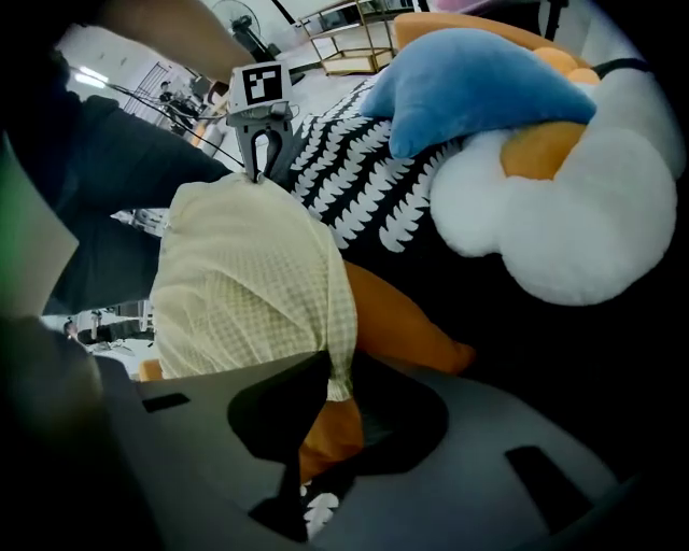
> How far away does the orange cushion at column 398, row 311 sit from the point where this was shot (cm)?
13.0
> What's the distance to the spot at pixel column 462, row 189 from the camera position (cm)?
15.0
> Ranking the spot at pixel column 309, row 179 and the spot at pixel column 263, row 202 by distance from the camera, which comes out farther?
spot at pixel column 309, row 179
